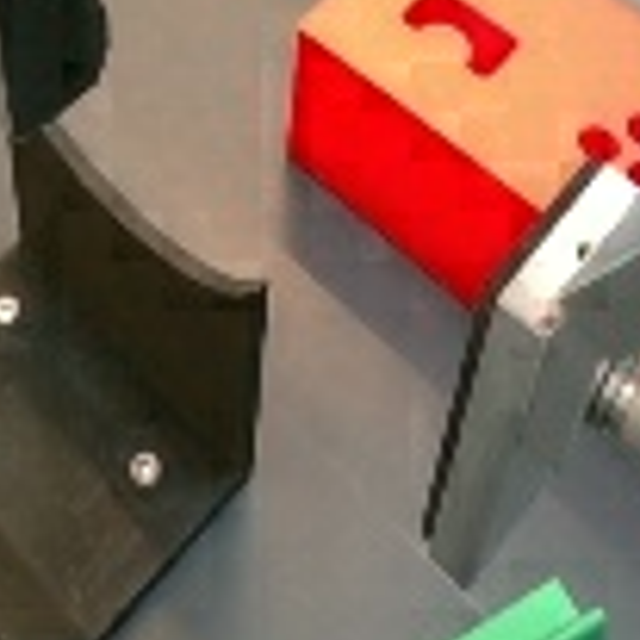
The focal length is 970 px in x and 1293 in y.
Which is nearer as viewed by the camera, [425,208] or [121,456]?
[121,456]

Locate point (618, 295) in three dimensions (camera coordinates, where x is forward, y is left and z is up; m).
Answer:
(0.107, -0.031, 0.002)

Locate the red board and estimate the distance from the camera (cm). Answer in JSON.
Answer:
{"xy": [469, 102], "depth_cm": 37.8}

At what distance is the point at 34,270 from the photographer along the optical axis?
36.8 centimetres

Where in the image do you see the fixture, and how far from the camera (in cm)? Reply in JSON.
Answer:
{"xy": [40, 444], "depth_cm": 32.8}

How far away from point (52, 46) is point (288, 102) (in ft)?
0.915

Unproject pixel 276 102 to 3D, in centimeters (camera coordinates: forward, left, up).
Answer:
(44.4, 2.0, 7.2)

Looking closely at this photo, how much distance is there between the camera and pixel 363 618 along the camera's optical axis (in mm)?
319

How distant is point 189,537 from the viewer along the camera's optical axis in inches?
12.55

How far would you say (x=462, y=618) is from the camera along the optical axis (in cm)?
32.4

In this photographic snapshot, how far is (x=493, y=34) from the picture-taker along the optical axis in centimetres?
40.6

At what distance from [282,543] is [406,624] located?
0.151 ft

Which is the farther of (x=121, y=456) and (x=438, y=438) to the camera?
(x=438, y=438)

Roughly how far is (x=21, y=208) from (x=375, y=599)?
17.1 cm

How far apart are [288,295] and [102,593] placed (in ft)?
0.411

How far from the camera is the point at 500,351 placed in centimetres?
11.8

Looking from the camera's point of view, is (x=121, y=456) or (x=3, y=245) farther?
(x=3, y=245)

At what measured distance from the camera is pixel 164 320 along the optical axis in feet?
1.058

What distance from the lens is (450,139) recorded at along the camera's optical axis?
366mm
